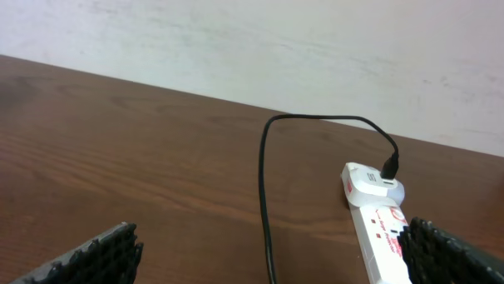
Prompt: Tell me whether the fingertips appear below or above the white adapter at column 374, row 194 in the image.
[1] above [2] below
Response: 2

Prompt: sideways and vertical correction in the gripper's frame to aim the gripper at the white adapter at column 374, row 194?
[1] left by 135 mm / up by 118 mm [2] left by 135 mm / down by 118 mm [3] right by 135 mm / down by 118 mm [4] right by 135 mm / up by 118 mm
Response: 3

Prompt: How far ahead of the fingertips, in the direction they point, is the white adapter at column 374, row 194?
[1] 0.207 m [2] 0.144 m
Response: 1

